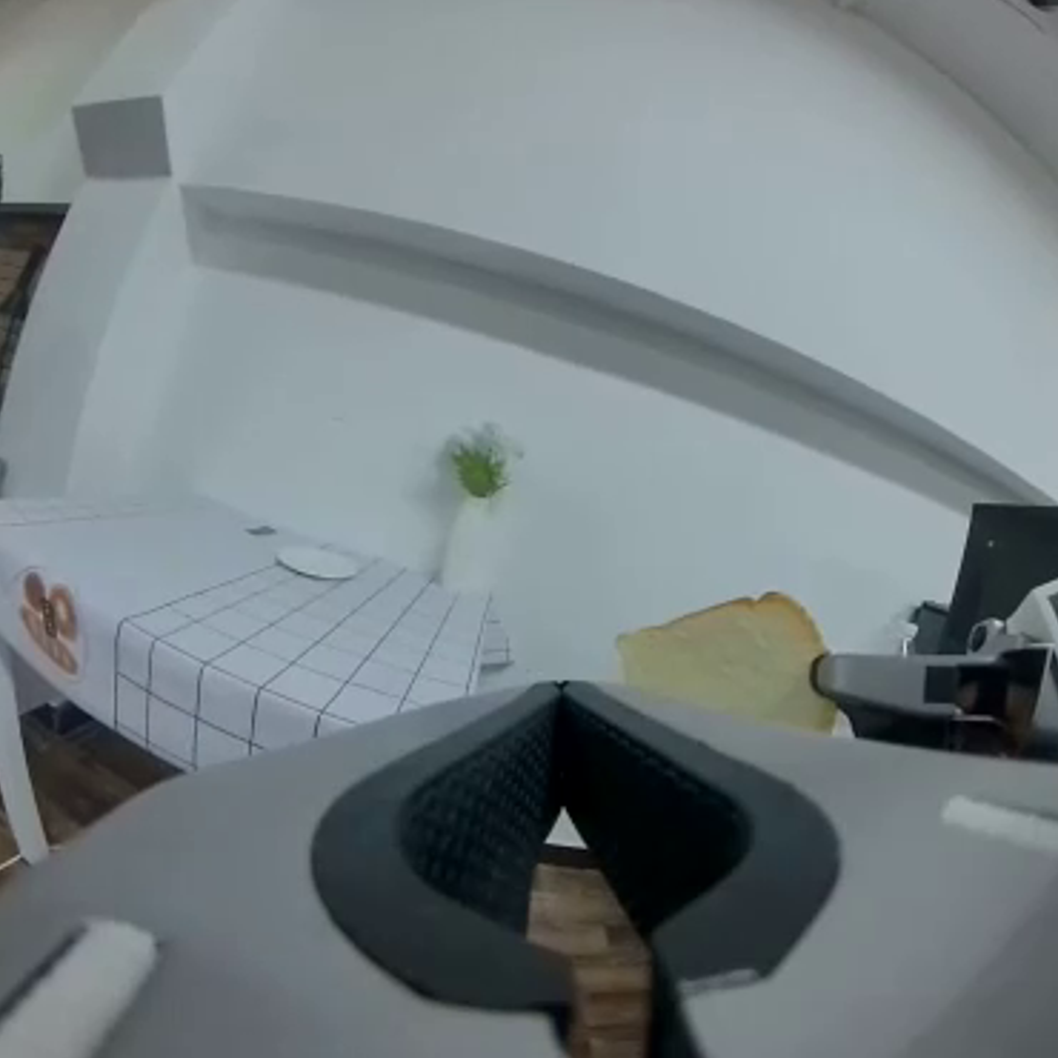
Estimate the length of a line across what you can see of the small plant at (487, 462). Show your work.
True size ≈ 13.9 cm
Edge pixels: (460, 435), (508, 484)
Size in pixels = √((508 − 460)² + (484 − 435)²) = 69 px
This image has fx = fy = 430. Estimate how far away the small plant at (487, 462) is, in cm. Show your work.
Depth = focal length × true size ÷ size in pixels = 430 × 13.9 ÷ 69 = 86.6 cm
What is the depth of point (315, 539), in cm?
91.2
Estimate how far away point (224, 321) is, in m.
0.878
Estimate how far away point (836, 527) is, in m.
1.072
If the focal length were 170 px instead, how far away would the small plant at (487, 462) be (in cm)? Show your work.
Depth = focal length × true size ÷ size in pixels = 170 × 13.9 ÷ 69 = 34.2 cm
